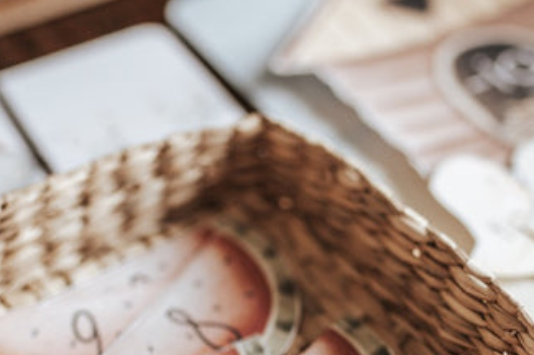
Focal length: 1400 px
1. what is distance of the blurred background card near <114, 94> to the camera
37.1 cm
